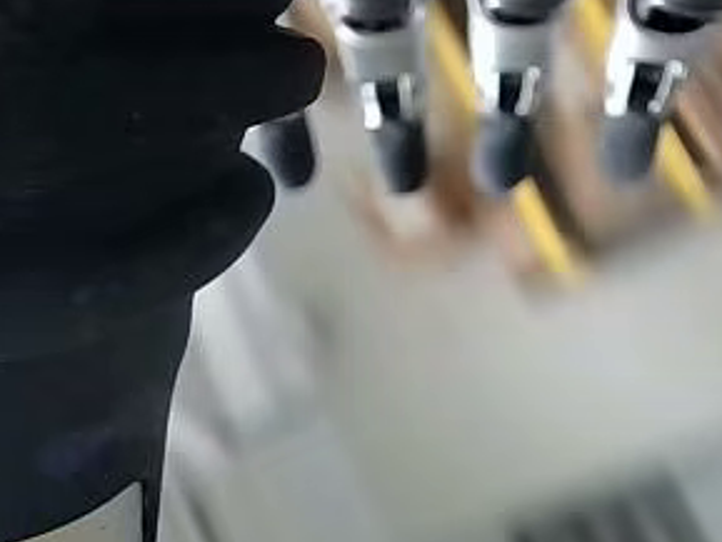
Estimate the distance from the camera to the spot at pixel (136, 478).
1: 2.0 in 2: 3.4 in
Answer: 2
Camera distance of the spot at pixel (143, 383)?
1: 3.2 in 2: 5.0 in 3: 7.8 in 4: 12.3 in
Answer: 1
What's the depth of the spot at pixel (1, 438) in this frame?
1: 12.2 in 2: 2.9 in 3: 5.9 in
Answer: 2
depth from camera for the spot at pixel (81, 365)
1: 12.5 in 2: 1.4 in 3: 6.0 in 4: 2.9 in
Answer: 4
distance camera the spot at pixel (183, 178)
1: 5.4 in 2: 2.7 in
Answer: 2
Can you tell how far the spot at pixel (178, 313) is from the camera?
1: 3.3 in 2: 2.3 in
Answer: 1
